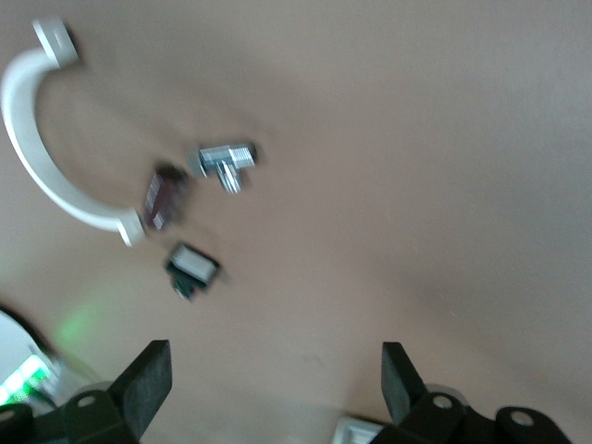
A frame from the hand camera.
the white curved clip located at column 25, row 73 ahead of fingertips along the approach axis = 0.15 m
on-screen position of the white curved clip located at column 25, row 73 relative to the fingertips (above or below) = Above
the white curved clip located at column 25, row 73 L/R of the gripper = Left
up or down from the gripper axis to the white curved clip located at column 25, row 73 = Up
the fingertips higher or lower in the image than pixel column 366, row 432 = Higher
